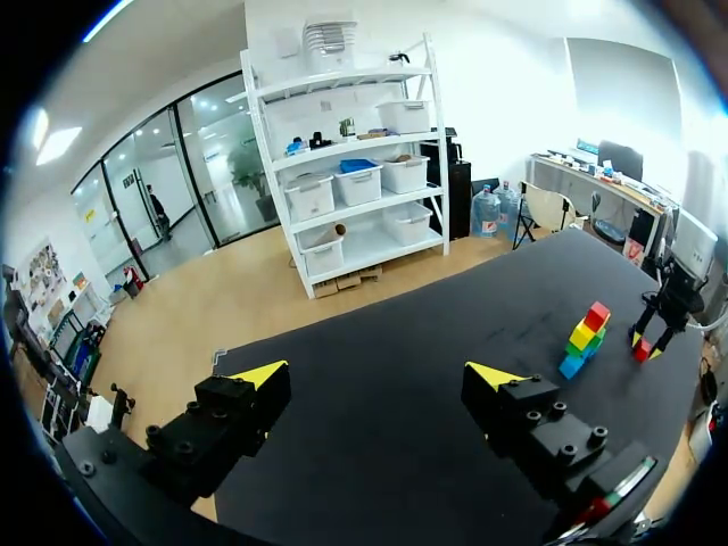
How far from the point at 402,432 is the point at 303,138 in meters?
1.838

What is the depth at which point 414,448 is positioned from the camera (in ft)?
0.826

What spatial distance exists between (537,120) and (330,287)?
2.948 metres

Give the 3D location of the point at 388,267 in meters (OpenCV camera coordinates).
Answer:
(0.106, -0.080, 1.860)

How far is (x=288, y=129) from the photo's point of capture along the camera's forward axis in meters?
1.426

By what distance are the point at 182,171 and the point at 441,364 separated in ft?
10.845

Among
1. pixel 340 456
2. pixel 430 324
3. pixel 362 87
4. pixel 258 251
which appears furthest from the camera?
pixel 258 251

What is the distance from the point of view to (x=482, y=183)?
2.121m

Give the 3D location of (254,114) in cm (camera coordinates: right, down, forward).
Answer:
(-65.5, -89.0, 95.2)

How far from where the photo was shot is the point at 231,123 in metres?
1.952

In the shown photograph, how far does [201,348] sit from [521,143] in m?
3.618

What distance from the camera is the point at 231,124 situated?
1.959 meters

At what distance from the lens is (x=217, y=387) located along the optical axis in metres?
0.065

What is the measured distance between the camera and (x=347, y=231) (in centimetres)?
197.7

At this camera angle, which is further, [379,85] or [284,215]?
[379,85]

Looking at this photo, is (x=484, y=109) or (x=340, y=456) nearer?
(x=340, y=456)

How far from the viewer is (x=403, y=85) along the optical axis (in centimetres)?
143.8

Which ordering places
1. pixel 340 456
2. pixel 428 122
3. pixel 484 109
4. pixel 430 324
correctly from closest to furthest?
pixel 340 456, pixel 430 324, pixel 428 122, pixel 484 109

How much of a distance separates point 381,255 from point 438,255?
51.2 centimetres

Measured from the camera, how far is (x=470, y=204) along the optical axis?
74.33 inches

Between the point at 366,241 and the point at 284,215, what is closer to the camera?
the point at 284,215

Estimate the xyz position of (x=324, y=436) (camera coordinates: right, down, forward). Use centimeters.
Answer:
(-7.0, 22.2, 27.8)

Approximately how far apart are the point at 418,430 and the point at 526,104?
3.086 m
